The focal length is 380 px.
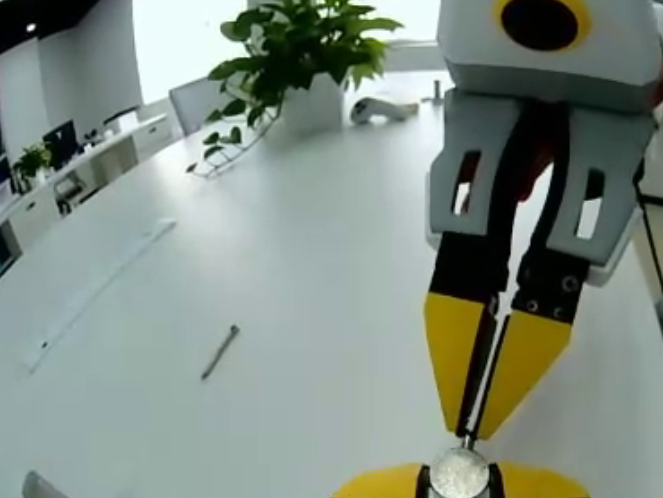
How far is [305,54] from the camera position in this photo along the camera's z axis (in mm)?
699

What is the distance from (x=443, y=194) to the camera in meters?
0.132

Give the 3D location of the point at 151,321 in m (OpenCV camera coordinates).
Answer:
(-0.177, 0.060, 0.330)

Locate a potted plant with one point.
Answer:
(301, 40)

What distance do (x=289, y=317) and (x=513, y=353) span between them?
20.3cm

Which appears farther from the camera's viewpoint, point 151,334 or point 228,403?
point 151,334

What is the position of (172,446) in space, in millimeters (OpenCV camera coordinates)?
(-112, 117, 207)

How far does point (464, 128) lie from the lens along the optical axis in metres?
0.133

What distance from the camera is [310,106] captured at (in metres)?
0.782

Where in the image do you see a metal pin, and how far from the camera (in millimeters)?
[459,477], 99 millimeters

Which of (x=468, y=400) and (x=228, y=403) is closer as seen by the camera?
(x=468, y=400)

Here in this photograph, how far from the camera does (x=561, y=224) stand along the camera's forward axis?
0.107 meters

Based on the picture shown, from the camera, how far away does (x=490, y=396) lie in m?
0.107

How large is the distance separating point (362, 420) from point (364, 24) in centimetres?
72.3

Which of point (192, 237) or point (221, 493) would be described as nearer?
point (221, 493)

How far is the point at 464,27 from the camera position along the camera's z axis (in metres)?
0.102

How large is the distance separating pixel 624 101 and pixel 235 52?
337.5 centimetres

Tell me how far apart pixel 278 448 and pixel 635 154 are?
8.71 inches

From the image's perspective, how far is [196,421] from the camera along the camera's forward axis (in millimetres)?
221

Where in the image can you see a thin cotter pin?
(472, 423)
